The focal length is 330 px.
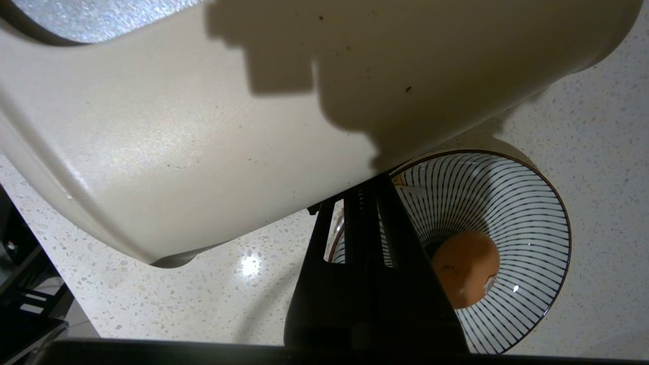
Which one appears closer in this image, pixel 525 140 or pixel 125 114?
pixel 125 114

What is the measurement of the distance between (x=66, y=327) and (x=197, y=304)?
701 millimetres

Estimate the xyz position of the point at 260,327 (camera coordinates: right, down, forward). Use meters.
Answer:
(-0.053, 0.117, 0.262)

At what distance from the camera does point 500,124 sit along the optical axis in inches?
9.30

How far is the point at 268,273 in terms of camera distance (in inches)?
9.78

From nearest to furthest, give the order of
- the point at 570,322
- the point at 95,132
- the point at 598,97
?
1. the point at 95,132
2. the point at 598,97
3. the point at 570,322

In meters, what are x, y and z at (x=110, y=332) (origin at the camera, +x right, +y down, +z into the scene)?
(-0.165, 0.115, 0.247)

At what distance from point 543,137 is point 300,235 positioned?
0.20 m

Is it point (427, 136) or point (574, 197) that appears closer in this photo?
point (427, 136)

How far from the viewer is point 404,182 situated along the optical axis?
0.735 feet

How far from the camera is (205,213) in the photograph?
0.194ft

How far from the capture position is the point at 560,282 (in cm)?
24.5

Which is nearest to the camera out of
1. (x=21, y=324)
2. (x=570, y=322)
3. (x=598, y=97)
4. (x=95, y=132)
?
(x=95, y=132)

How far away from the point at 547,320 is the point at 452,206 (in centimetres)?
16.5

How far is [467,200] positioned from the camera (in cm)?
23.7

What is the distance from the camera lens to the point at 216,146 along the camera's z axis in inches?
2.11

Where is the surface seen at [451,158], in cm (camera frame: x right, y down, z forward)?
(8.3, -1.6, 21.6)

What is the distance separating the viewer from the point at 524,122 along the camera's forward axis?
0.780ft

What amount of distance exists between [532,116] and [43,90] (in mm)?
273

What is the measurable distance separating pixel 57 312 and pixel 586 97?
998 mm

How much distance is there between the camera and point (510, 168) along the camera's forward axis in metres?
0.22

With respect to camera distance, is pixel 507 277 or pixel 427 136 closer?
pixel 427 136

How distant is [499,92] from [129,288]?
26.7cm
